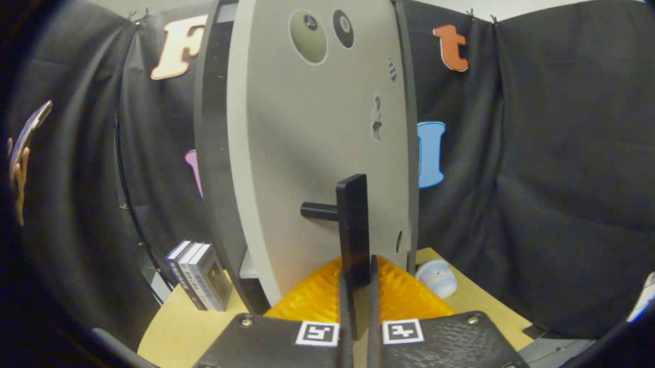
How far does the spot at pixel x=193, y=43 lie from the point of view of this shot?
36.4 cm.

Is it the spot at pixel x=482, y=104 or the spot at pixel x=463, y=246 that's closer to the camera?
The spot at pixel x=482, y=104.

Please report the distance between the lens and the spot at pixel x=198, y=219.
50.7 cm.

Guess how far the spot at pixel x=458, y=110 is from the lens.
60.5 cm.

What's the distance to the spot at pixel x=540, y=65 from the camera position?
43.6 cm.

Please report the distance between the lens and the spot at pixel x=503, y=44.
53.9 cm.

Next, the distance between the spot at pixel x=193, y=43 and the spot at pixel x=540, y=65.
98.7 cm.

